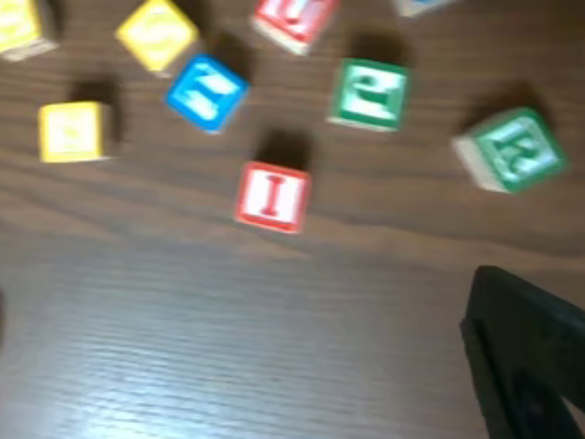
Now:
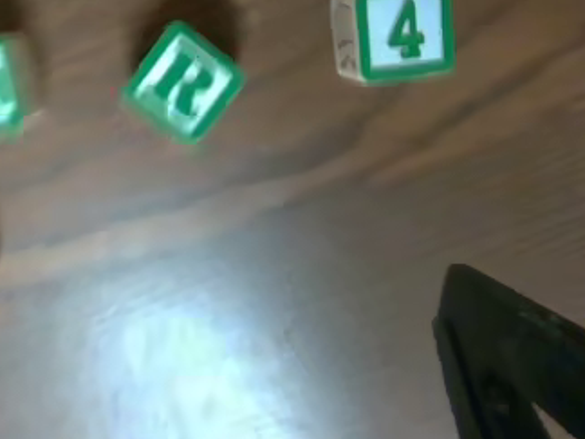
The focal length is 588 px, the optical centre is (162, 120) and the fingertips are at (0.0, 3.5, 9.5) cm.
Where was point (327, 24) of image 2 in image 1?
out of view
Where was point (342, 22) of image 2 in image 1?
out of view
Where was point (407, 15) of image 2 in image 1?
out of view
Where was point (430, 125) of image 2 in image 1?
out of view
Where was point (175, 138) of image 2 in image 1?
[491, 181]
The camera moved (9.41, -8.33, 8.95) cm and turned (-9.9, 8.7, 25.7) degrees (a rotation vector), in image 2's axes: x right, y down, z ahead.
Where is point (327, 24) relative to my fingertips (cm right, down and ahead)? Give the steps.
Match in image 1: out of view, so can't triangulate
Depth by eye ≈ 21.3 cm
Right of the camera = (x - centre x) · depth / focal length = (327 - 162) · 21.3 / 588 = 6.0 cm
Down from the camera = (y - centre y) · depth / focal length = (24 - 120) · 21.3 / 588 = -3.5 cm
Offset = (right, down, depth) - fingertips = (6.0, -3.5, 21.3) - (0.0, 3.5, 9.5) = (6.0, -7.0, 11.8) cm
Is that point where the fingertips would close? no
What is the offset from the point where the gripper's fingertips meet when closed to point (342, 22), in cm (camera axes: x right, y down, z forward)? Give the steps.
Match in image 1: out of view, so can't triangulate
Depth by eye ≈ 20.0 cm
Right of the camera = (x - centre x) · depth / focal length = (342 - 162) · 20.0 / 588 = 6.1 cm
Down from the camera = (y - centre y) · depth / focal length = (22 - 120) · 20.0 / 588 = -3.3 cm
Offset = (right, down, depth) - fingertips = (6.1, -3.3, 20.0) - (0.0, 3.5, 9.5) = (6.1, -6.8, 10.5) cm
Is that point where the fingertips would close? no
